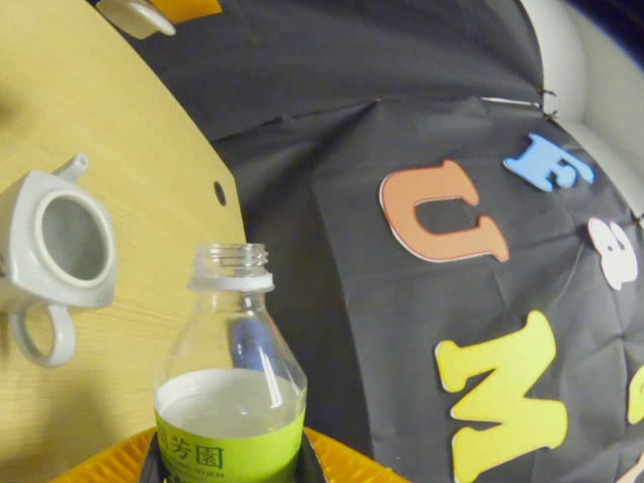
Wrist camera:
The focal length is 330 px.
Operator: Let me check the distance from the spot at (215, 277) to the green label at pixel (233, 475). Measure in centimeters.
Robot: About 8.2 cm apart.
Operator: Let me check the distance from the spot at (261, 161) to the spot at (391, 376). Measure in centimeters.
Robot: About 74.9 cm apart.
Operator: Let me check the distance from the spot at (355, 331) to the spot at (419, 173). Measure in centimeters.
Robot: About 54.1 cm apart.
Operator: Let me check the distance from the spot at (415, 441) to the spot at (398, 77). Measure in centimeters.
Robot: About 119.1 cm apart.
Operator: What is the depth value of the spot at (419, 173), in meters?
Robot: Roughly 0.891 m from the viewpoint.
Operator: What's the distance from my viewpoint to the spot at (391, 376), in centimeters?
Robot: That's 58.0 cm.
